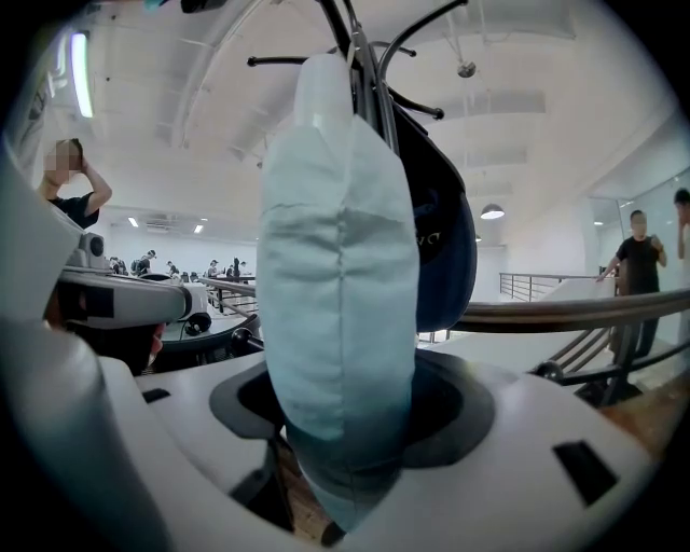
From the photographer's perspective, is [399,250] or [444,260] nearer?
[399,250]

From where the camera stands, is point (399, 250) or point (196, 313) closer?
point (399, 250)

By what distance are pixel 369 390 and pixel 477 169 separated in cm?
480.3

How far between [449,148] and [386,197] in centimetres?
403.4

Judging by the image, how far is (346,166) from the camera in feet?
0.229

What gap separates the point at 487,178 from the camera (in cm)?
297.8

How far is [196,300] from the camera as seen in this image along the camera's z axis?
92.4 cm

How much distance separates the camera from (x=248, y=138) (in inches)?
87.42

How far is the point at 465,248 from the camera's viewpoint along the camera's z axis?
0.123 m

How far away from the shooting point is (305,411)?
67 mm

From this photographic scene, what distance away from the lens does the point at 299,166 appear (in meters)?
0.067

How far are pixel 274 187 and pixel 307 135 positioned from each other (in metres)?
0.034

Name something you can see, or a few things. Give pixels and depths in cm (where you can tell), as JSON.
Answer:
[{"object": "umbrella", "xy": [340, 271], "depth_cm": 6.7}, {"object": "dark blue cap", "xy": [444, 249]}]

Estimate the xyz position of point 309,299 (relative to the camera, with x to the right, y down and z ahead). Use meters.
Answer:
(-0.015, 0.012, 0.066)

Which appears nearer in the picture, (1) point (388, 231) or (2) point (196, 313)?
(1) point (388, 231)

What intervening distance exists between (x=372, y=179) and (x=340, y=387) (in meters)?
0.102

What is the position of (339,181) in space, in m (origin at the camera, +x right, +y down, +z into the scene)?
(-0.003, -0.041, 0.069)

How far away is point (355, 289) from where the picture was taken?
68 mm
